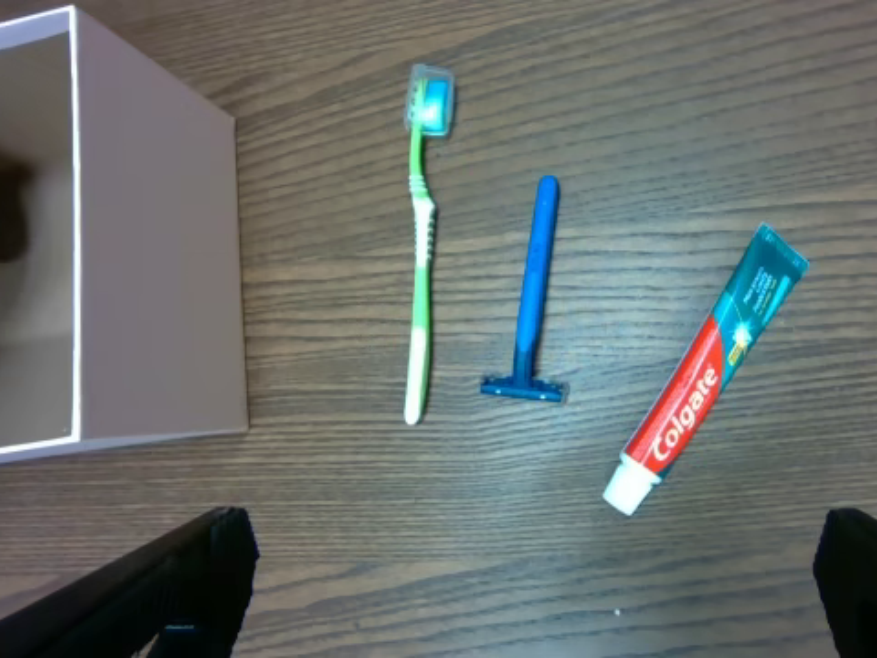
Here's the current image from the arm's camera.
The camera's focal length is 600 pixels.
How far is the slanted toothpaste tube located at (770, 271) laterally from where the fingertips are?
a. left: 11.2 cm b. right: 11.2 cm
b. right: 11.2 cm
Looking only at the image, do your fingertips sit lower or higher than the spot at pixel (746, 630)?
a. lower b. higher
b. higher
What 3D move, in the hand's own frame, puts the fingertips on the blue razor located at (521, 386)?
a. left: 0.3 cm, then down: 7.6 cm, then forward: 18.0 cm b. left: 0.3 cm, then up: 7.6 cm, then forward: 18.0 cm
a. left: 0.3 cm, then down: 7.6 cm, then forward: 18.0 cm
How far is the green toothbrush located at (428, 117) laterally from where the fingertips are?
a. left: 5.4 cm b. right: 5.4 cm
a. left: 5.4 cm
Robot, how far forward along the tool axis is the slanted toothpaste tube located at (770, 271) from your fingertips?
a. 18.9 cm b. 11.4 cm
a. 18.9 cm
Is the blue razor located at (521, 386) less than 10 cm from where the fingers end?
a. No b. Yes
a. No
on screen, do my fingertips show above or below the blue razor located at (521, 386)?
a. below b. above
a. below
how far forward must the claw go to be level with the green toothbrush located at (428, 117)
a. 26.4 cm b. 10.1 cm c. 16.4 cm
a. 26.4 cm
